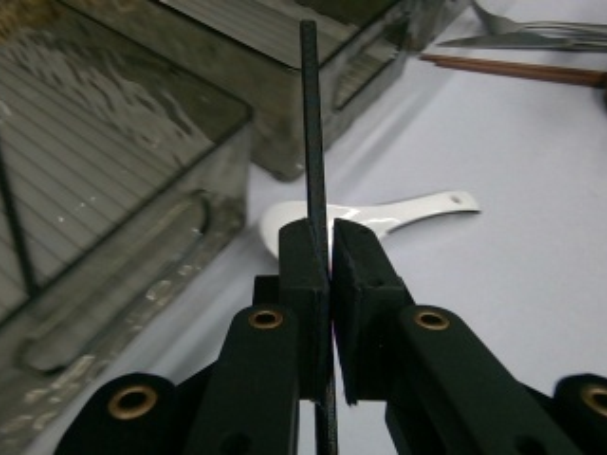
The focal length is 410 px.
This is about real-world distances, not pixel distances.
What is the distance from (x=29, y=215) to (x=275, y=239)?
0.134 metres

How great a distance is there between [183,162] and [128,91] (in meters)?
0.046

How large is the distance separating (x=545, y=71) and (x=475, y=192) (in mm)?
155

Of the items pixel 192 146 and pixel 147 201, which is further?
pixel 192 146

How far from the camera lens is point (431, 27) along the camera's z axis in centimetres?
31.9

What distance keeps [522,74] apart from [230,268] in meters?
0.282

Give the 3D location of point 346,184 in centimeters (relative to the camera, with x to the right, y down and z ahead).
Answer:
(2.5, -2.6, 25.1)

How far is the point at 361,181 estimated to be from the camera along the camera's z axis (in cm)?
25.4

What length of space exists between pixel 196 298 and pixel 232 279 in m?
0.020

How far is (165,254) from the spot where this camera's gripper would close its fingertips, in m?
0.079

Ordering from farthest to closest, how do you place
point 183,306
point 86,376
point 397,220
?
point 397,220 → point 183,306 → point 86,376

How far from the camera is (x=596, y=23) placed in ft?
1.266

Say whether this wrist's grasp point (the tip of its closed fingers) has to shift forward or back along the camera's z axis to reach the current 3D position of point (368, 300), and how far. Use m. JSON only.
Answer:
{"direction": "back", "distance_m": 0.039}

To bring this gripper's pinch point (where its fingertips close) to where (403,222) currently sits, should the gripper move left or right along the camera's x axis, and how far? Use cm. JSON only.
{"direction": "right", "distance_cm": 4.9}

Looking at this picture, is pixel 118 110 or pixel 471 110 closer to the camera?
pixel 118 110

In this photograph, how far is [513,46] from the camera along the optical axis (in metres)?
0.357

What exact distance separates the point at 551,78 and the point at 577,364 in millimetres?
234

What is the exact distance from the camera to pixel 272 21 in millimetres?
340

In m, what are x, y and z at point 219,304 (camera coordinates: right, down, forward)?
(-0.041, 0.037, 0.199)

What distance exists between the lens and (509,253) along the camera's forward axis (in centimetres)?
23.7

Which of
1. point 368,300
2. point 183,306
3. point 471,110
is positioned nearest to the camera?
point 368,300

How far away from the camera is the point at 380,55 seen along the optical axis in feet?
0.830

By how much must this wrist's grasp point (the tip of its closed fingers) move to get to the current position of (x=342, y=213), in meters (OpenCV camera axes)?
(0.016, -0.015, 0.110)

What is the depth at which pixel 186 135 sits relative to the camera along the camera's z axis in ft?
0.689

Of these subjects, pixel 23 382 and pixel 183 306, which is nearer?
pixel 23 382

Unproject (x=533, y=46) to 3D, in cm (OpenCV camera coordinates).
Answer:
(19.7, -15.5, 35.9)

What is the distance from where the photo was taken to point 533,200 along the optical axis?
0.262m
